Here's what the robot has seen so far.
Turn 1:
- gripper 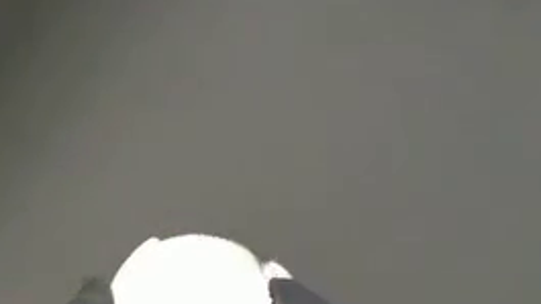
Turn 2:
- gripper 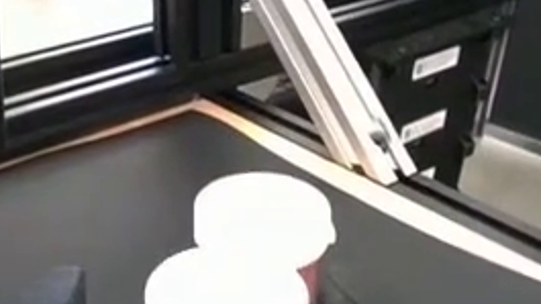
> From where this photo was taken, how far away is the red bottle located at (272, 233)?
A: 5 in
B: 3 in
A
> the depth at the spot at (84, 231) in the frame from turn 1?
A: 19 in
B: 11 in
B
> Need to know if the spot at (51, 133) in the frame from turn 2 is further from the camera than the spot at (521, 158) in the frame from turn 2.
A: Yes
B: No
B
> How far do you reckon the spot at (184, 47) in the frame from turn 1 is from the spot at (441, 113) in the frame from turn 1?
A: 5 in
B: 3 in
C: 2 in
A
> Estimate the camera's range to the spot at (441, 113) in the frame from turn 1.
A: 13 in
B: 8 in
A
